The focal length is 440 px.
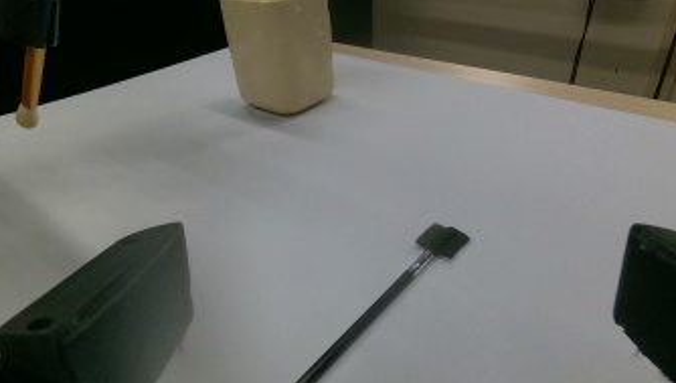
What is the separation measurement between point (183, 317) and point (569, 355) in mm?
183

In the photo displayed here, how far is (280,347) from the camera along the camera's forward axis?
8.45 inches

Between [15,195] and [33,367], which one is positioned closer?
[33,367]

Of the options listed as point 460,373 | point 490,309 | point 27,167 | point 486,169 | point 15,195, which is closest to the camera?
point 460,373

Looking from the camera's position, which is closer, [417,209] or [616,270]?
[616,270]

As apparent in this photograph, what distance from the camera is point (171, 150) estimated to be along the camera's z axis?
0.408 m

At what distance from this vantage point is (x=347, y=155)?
374mm

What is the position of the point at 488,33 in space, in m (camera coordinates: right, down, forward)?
(0.518, -0.541, 1.499)

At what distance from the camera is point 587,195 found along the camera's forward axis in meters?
0.293

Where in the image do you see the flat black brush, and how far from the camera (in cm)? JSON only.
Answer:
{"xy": [359, 331], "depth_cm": 21.7}

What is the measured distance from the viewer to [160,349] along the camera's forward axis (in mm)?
71

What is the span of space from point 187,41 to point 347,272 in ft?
2.838

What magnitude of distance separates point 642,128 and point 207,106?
16.79 inches

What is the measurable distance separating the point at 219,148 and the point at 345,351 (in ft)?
0.830

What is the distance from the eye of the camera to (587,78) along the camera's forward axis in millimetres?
1373

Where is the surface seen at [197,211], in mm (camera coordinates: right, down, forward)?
(-101, 15, 322)

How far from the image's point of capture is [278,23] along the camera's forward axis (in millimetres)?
398

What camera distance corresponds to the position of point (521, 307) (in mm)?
219
